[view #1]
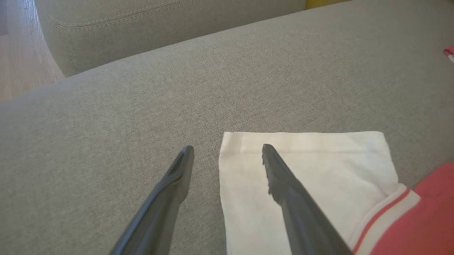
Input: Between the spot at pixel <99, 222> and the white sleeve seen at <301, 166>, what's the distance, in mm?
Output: roughly 153 millimetres
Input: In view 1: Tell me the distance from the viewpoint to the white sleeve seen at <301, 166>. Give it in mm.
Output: roughly 139 millimetres
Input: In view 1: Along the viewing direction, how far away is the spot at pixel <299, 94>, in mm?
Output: roughly 170 millimetres
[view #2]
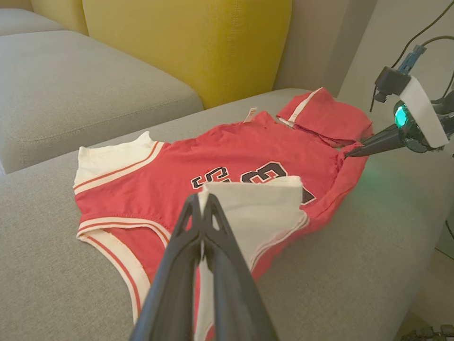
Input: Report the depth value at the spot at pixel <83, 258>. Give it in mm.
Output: roughly 232 millimetres
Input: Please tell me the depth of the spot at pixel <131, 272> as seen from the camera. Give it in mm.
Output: roughly 227 millimetres
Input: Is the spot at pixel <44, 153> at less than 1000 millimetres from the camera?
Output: yep
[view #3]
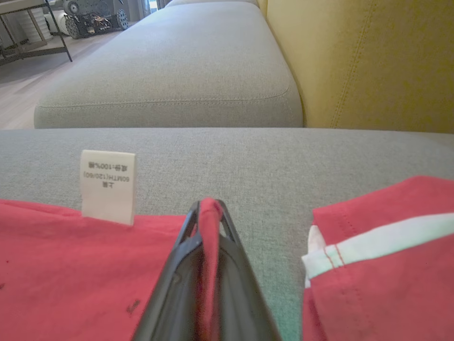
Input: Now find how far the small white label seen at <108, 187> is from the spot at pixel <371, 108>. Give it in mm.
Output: roughly 394 millimetres
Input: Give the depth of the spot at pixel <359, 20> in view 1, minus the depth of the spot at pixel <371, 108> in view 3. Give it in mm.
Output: -120 millimetres
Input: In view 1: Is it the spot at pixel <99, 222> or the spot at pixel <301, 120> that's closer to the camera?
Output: the spot at pixel <99, 222>
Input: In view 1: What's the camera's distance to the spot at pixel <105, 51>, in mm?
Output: roughly 268 millimetres
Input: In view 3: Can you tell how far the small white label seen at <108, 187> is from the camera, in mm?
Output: roughly 99 millimetres
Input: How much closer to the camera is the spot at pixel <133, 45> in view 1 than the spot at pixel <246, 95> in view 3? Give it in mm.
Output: 152 millimetres
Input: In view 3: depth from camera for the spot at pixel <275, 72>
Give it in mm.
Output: roughly 488 millimetres
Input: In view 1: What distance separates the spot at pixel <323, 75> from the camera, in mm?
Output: roughly 185 millimetres
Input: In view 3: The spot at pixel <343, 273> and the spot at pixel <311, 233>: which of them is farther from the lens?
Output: the spot at pixel <311, 233>
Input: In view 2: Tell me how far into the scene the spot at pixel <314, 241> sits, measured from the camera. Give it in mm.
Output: roughly 308 millimetres
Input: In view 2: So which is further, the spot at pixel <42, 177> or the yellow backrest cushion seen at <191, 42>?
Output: the yellow backrest cushion seen at <191, 42>
